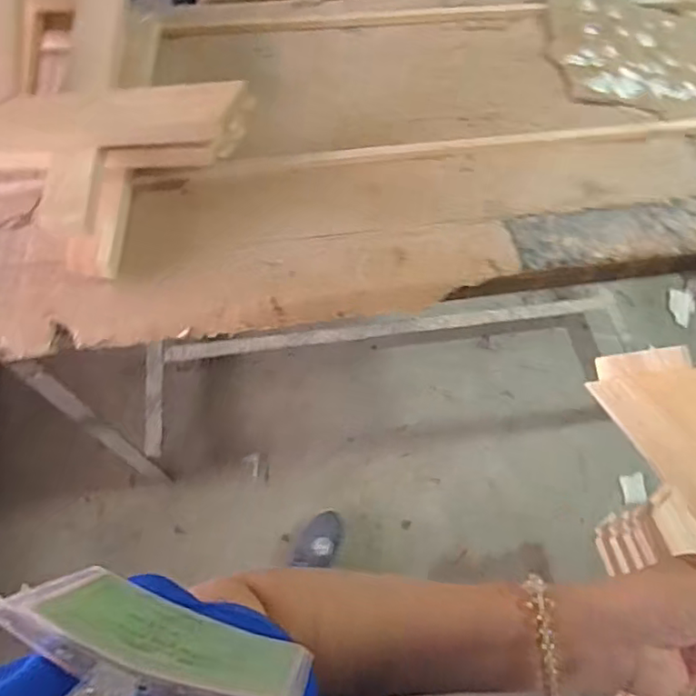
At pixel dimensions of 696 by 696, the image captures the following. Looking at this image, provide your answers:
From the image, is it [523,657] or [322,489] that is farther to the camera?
[322,489]

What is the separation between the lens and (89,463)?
5.118ft

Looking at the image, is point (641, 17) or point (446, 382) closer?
point (641, 17)

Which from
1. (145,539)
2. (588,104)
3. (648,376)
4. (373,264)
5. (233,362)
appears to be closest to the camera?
(648,376)

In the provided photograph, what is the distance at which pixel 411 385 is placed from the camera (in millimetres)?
1391

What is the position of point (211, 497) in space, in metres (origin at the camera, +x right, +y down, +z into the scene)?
(-0.307, 0.330, 1.281)

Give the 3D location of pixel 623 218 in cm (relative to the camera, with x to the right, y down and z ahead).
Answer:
(34.6, -16.4, 68.3)

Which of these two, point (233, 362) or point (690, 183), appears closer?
point (690, 183)

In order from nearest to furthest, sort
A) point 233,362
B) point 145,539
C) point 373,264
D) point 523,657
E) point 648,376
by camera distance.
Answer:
1. point 523,657
2. point 648,376
3. point 373,264
4. point 145,539
5. point 233,362

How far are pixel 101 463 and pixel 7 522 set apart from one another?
1.257 feet

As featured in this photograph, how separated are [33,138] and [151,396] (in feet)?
2.327

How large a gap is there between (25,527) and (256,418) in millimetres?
524

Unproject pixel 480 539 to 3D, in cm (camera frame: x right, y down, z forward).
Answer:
(29.1, 41.6, 127.0)

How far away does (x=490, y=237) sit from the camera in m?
0.672

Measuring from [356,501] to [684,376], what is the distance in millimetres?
1036

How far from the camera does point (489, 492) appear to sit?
50.74 inches

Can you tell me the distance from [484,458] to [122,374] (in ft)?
3.007

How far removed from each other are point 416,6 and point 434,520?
1027mm

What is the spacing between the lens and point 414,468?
130.7 centimetres

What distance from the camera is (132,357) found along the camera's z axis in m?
1.430

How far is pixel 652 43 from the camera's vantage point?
33.06 inches

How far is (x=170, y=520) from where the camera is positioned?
124.8 centimetres

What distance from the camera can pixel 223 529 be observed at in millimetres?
1265
